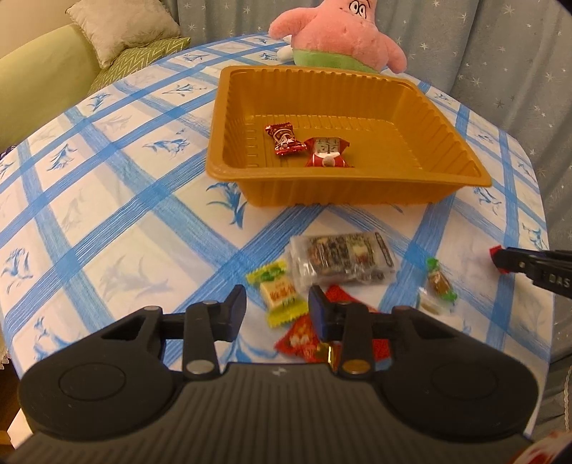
Between the orange plastic tray at (446, 142) and the spot at (326, 27), the lens is nearest to the orange plastic tray at (446, 142).
Judging by eye, the green-ended sweet at (439, 281) is 0.19 m from the camera.
The camera is separated from the yellow-green candy at (279, 294) by 0.18 m.
Measured from the camera, the round table at (118, 199) is 0.24 m away.
The image puts the pink star-shaped plush toy at (336, 32) at a depth of 0.32 m.
